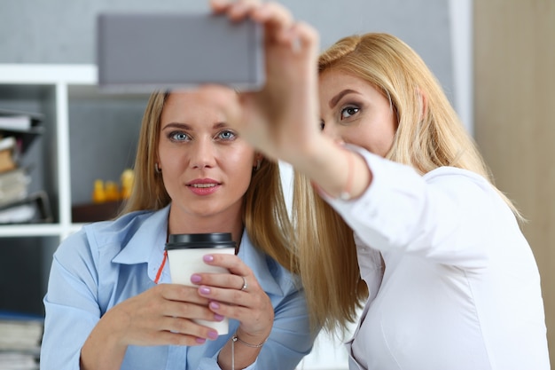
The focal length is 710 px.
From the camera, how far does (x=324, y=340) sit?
8.64 feet

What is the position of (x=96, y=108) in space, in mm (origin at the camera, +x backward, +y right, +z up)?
(-2855, -731, 308)

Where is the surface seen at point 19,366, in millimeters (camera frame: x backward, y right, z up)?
(-2344, -853, -599)

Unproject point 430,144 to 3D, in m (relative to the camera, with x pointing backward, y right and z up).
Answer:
(-1.37, 0.30, 0.08)

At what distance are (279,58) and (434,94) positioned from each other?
0.75 metres

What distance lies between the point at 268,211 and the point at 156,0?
62.3 inches

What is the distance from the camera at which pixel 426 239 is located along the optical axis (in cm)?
89

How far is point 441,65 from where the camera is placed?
316 cm

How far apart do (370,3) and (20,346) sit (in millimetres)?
1989

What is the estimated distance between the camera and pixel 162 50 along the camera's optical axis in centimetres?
71

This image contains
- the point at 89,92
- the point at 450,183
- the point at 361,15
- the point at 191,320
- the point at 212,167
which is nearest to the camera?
the point at 450,183

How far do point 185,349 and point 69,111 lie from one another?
1.56 meters

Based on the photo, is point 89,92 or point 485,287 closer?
point 485,287

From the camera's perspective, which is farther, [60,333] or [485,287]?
[60,333]

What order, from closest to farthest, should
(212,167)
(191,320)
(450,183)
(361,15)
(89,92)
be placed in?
(450,183) < (191,320) < (212,167) < (89,92) < (361,15)

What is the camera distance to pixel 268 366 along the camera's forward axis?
1551 millimetres

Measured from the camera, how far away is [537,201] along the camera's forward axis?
8.06ft

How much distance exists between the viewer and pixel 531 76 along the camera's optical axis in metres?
2.48

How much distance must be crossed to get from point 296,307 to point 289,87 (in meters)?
0.96

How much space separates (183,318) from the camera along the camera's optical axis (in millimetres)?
1244

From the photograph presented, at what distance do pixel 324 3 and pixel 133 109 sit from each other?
95cm

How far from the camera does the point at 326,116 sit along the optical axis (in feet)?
4.57

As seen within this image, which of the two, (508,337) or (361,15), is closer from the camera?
(508,337)
